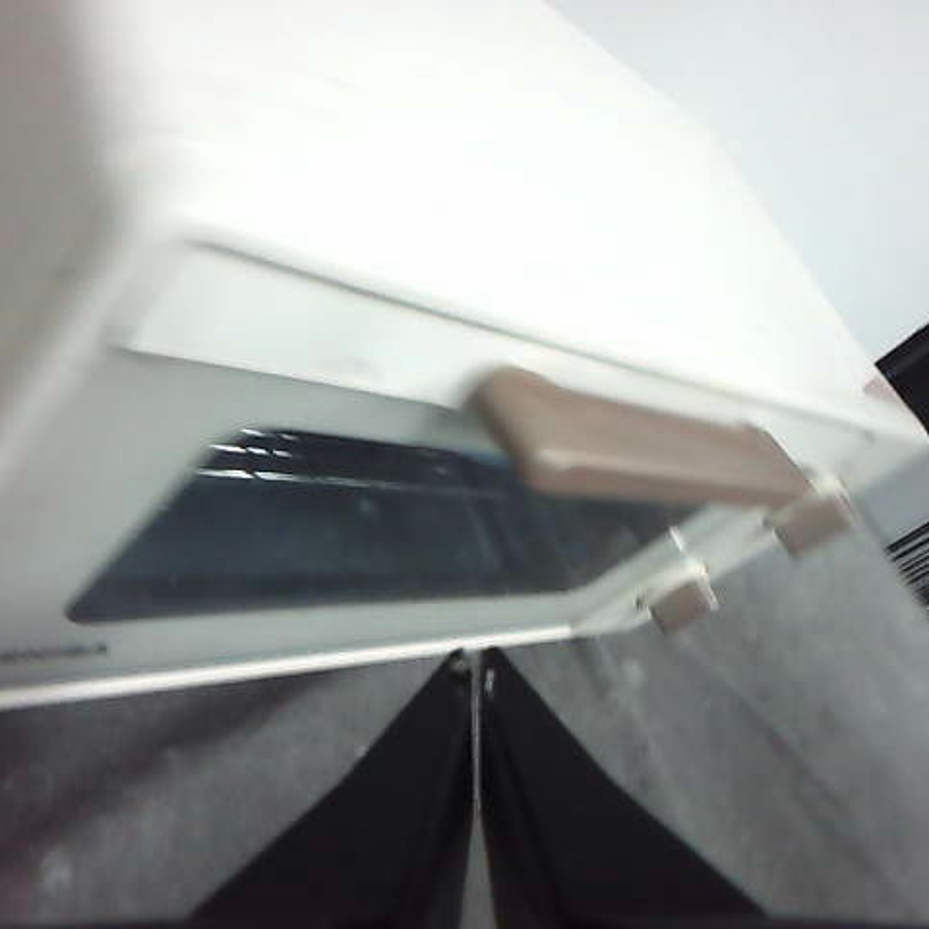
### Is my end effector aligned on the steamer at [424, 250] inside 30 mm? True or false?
false

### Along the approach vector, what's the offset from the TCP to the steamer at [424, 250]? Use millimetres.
54 mm

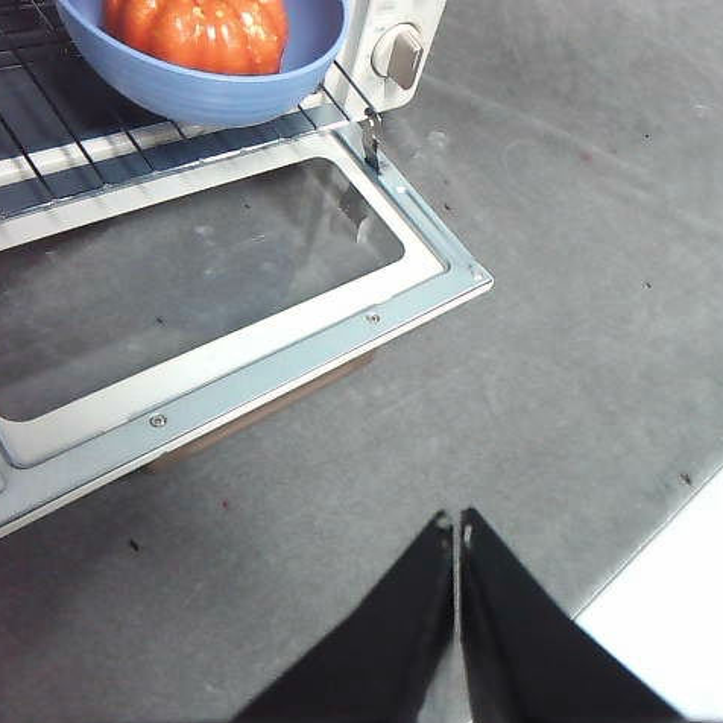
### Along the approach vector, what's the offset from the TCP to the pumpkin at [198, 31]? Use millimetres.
271 mm

